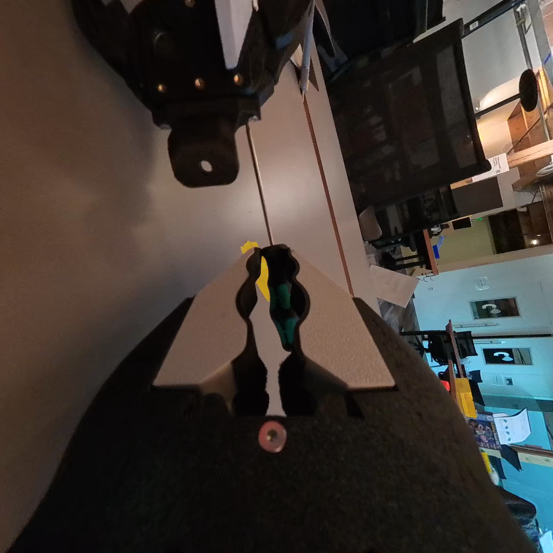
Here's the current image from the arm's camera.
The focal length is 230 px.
What's the depth of the spot at pixel (208, 221) in this frame? (Unit: inches) Leave out the unit.
Answer: 7.2
Determine whether the spot at pixel (541, 164) is located at a distance greater than 80 inches from the camera. True or false?
Answer: true
how far is it the spot at pixel (541, 164) to the spot at pixel (208, 221)
(Unit: inches) Leave out the unit.
Answer: 306.2
How far does the camera sit from the spot at pixel (464, 484)? (Unit: inches) Leave out the unit.
Answer: 1.8
What depth does the camera see the spot at pixel (475, 21) at? (Unit: inches) Leave out the unit.
Answer: 43.7
At what distance from the camera does the spot at pixel (107, 262) appear? (Unit: inches) Leave out the unit.
Answer: 4.8
